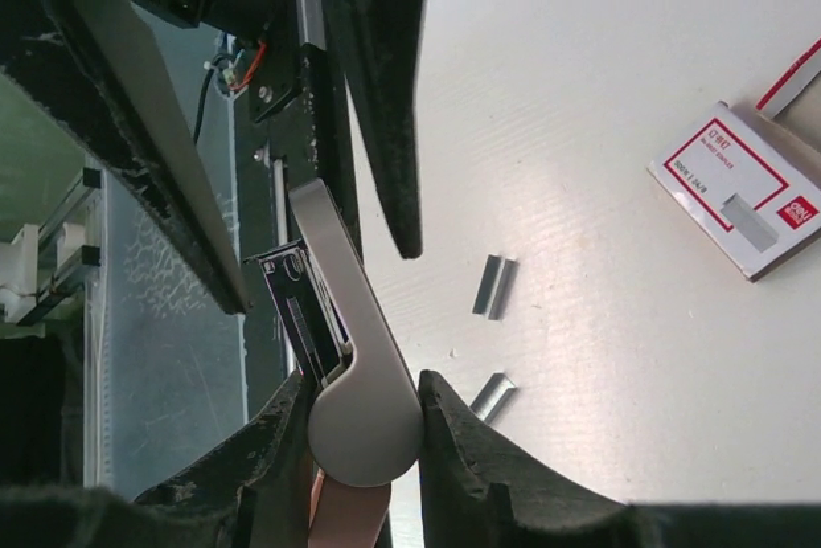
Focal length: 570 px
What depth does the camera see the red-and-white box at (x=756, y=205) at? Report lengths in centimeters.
Roughly 22 centimeters.
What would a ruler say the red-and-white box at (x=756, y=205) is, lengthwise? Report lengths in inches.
Roughly 3 inches.
